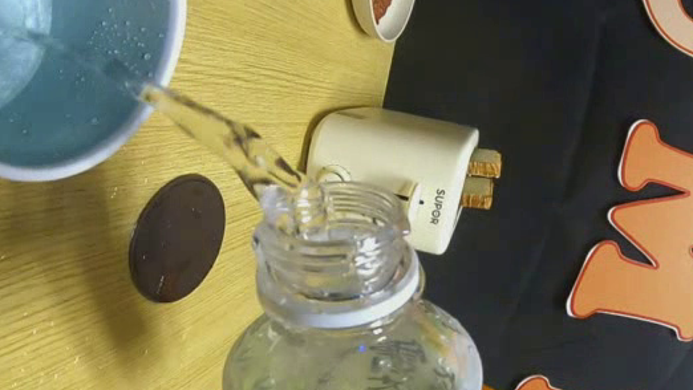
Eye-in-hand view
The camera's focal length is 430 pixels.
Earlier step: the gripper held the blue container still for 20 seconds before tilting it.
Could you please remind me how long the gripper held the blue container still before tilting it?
It held the container still for 20 seconds.
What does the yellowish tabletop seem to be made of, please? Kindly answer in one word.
Wood
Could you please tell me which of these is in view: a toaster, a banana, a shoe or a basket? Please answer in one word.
Toaster
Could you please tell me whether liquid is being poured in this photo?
Yes, it is.
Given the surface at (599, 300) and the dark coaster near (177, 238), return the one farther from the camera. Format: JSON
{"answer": "surface at (599, 300)"}
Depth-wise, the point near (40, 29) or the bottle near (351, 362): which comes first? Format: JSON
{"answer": "bottle"}
